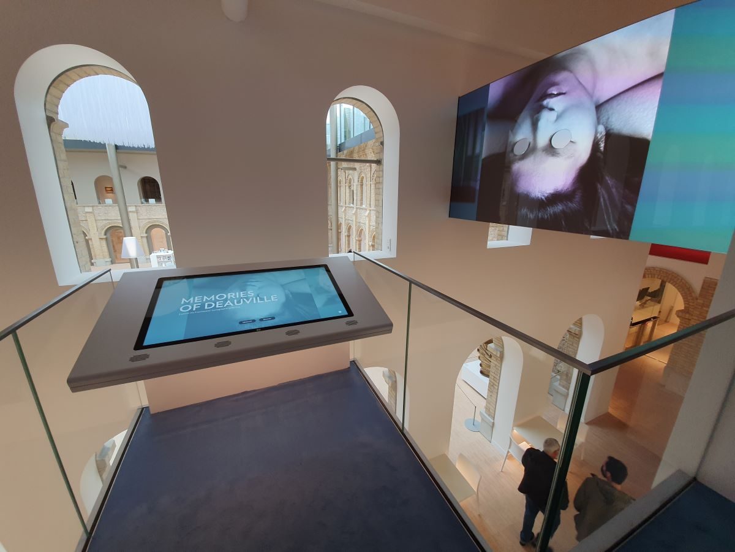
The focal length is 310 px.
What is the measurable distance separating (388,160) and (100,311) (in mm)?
2850

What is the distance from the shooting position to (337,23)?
256 cm

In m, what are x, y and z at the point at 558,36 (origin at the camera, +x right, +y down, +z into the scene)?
(2.16, -2.70, 3.46)

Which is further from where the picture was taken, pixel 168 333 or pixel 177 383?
pixel 177 383

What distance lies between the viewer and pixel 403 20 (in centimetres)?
275

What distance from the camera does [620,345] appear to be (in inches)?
237

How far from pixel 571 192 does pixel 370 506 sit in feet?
8.38

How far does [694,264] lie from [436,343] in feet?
23.0

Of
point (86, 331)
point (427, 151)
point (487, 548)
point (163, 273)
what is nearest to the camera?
point (487, 548)

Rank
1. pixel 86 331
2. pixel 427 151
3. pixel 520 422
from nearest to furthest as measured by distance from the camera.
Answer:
1. pixel 86 331
2. pixel 427 151
3. pixel 520 422

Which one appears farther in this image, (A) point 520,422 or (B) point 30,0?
(A) point 520,422

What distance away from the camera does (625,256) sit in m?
5.37

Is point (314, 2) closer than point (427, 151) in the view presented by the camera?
Yes

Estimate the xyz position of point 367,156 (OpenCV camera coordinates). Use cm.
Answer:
(1, -382, 984)

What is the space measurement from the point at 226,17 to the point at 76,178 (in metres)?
14.3

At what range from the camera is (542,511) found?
4.25ft

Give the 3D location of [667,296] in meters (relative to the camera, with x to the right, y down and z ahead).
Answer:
(9.06, 0.62, 9.27)

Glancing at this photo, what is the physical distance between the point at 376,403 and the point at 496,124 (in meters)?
2.68

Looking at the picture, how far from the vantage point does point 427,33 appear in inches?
115

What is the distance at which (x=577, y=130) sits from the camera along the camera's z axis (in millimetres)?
2273

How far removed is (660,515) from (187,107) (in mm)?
3655

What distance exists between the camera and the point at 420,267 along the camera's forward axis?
3.52 m

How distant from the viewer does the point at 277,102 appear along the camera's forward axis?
8.20 ft
